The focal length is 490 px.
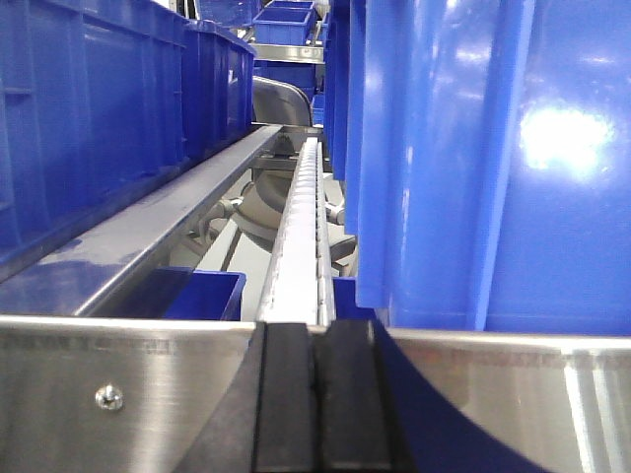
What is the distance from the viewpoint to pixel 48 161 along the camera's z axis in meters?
0.29

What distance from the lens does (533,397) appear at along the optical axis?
19.2cm

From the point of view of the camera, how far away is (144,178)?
44.0cm

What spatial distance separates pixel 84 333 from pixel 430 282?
0.13m

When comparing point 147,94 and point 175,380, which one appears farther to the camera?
point 147,94

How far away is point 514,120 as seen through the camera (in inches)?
6.59

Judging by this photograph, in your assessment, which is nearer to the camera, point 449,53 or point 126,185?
point 449,53

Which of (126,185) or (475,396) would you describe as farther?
(126,185)

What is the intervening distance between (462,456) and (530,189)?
140 millimetres

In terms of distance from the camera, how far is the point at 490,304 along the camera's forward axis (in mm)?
199

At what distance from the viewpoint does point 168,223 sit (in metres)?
0.37

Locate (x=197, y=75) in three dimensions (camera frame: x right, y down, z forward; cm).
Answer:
(-14.0, -17.5, 58.9)

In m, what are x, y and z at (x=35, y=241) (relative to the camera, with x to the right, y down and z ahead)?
(-0.157, 0.012, 0.276)

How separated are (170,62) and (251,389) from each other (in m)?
0.46

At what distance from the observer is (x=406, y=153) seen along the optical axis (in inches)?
7.08

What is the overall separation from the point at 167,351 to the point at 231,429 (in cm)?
11.8

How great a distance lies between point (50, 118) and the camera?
0.28 metres

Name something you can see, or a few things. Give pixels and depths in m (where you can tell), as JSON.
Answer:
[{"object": "toothed track", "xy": [302, 236]}, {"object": "close blue bin wall", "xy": [494, 147], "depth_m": 0.172}]
